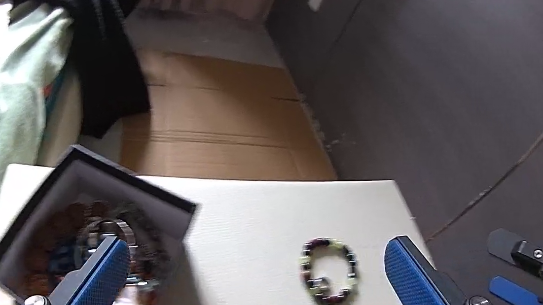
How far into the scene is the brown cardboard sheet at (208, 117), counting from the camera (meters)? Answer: roughly 1.005 m
